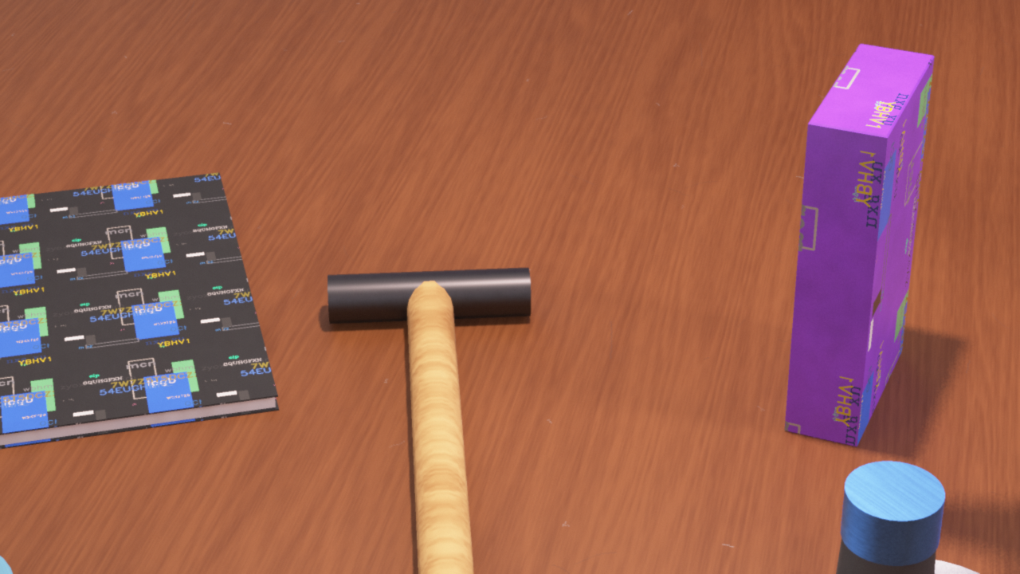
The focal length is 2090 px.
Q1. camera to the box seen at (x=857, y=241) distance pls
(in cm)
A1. 98.9 cm.

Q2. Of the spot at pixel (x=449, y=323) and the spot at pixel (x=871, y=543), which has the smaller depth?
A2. The spot at pixel (x=871, y=543).

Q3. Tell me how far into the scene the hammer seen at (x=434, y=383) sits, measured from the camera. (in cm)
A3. 105.3 cm.

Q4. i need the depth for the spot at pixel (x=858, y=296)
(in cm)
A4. 100.3 cm.

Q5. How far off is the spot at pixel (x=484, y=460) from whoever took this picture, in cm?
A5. 103.9 cm.

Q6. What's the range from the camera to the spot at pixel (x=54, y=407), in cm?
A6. 106.4 cm.

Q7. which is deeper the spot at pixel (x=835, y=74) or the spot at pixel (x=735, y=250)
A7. The spot at pixel (x=835, y=74).

